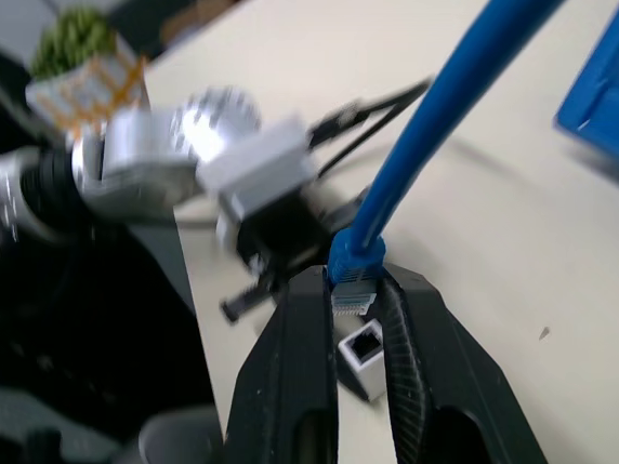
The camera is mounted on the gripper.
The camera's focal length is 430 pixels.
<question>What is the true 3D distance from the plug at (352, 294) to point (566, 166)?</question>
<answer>8.7 inches</answer>
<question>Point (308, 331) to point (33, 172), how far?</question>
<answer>10.9 inches</answer>
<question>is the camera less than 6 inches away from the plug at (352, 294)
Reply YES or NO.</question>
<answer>YES</answer>
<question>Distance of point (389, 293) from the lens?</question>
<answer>3.3 inches</answer>
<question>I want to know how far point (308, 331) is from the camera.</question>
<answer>2.8 inches</answer>
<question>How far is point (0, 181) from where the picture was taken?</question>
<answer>10.8 inches</answer>
